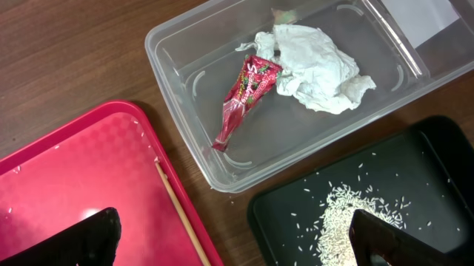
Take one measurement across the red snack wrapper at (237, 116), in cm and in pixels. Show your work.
Real size ≈ 13.5 cm
Endpoints: (220, 151), (266, 59)
Size in the image = √((266 - 220)² + (151 - 59)²) = 103 px
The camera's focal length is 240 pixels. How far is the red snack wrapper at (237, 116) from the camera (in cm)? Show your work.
Depth = focal length · real size / size in the image = 240 · 13.5 / 103 = 31.5 cm
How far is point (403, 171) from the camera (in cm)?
30.8
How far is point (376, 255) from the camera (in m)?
0.079
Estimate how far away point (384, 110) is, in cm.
22.8
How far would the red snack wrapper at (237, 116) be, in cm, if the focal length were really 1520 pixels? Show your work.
Depth = focal length · real size / size in the image = 1520 · 13.5 / 103 = 199.2 cm
